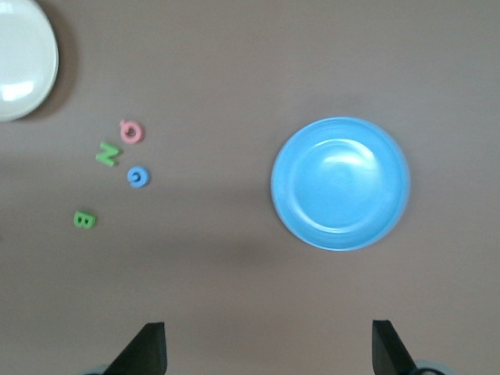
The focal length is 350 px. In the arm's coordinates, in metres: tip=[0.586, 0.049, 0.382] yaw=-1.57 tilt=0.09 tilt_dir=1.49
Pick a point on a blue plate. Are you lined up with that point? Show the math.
Blue plate: pixel (341, 180)
Where the gripper would land: (305, 211)
Error right in the image ≈ 0.054 m
Error up in the image ≈ 0.048 m
Image right, in the arm's axes = (cos(yaw), sin(yaw)) = (cos(-1.57), sin(-1.57)) = (0.001, -1.000)
Image up, in the arm's axes = (-sin(yaw), cos(yaw)) = (1.000, 0.001)
Move = error right * image right + error up * image up = 0.054 * (0.001, -1.000) + 0.048 * (1.000, 0.001) = (0.048, -0.054) m
Target = tip + move = (0.586, 0.049) + (0.048, -0.054) = (0.634, -0.005) m
Length of the move = sqrt(0.048^2 + (-0.054)^2) = 0.072 m
Lined up (within 0.02 m)? 0.072 >= 0.02, so no
